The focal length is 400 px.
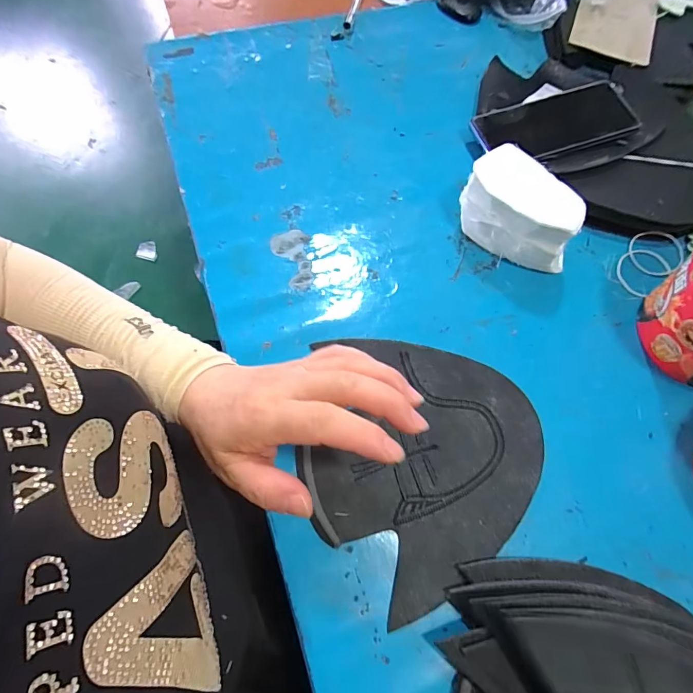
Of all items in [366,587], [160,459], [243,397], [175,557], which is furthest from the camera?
[366,587]

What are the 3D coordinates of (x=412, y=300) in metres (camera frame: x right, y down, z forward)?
(0.060, -0.041, 0.361)

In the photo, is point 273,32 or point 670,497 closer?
point 670,497

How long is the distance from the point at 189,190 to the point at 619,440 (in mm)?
445

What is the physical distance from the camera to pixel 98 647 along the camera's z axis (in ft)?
0.468

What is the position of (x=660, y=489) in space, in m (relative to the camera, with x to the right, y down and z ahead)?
(0.247, 0.112, 0.301)

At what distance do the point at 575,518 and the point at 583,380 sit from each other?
0.370 feet

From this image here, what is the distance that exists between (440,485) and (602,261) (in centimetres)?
26.7

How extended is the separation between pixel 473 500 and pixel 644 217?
12.31 inches

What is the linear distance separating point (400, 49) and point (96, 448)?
1.730ft

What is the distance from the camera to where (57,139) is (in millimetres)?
1373

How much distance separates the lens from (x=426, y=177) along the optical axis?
0.417 meters

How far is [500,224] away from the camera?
0.346m

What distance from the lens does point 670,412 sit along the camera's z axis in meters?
0.326

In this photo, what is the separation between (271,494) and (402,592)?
138mm

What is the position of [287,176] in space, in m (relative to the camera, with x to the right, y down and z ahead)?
(-0.058, -0.171, 0.412)

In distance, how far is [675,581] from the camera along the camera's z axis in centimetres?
27.6

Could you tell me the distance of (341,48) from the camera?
0.489 m

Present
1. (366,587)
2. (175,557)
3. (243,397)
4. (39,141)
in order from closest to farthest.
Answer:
(175,557)
(243,397)
(366,587)
(39,141)

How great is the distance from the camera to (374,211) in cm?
39.7

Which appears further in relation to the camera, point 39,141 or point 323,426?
point 39,141

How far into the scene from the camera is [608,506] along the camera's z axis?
29.6 centimetres

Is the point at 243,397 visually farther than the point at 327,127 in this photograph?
No
